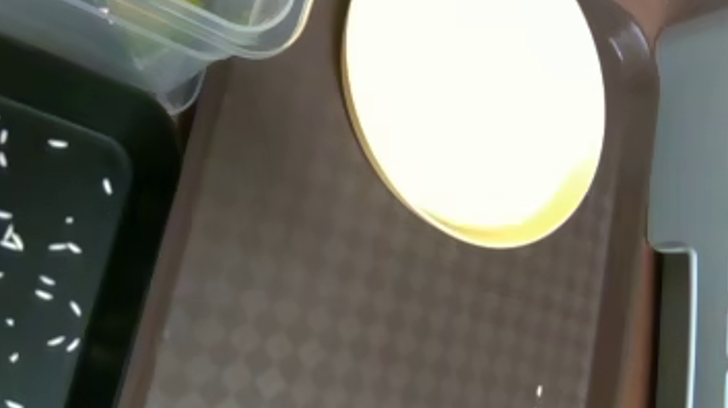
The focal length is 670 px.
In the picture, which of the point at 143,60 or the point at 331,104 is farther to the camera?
the point at 331,104

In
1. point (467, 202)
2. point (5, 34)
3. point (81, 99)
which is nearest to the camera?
point (5, 34)

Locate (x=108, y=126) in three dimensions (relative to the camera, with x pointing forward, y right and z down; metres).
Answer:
(0.278, -0.107, -0.032)

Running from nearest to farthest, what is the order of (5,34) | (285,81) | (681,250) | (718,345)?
(5,34) → (285,81) → (718,345) → (681,250)

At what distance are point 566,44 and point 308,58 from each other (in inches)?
7.01

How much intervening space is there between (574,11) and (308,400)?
0.288 metres

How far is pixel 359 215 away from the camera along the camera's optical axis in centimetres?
34.5

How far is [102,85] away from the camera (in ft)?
0.874

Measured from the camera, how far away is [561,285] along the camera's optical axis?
416 millimetres

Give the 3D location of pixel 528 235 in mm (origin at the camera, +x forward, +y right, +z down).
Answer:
(386, 93, 19)

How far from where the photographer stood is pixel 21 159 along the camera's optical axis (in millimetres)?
263

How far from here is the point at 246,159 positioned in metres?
0.314

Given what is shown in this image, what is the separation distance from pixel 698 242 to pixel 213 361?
1.013 ft

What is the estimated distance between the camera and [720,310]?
40.6 cm

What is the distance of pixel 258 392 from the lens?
0.988 ft

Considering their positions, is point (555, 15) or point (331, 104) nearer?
point (331, 104)

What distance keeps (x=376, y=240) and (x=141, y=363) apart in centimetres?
13.5

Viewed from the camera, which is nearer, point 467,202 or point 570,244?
point 467,202

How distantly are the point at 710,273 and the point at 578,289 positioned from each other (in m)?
0.079

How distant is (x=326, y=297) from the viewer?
32.8 centimetres

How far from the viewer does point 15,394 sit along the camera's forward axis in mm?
248

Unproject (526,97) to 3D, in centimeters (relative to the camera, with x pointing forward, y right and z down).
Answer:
(41.4, 9.6, -6.2)

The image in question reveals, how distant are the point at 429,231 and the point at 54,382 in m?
0.202
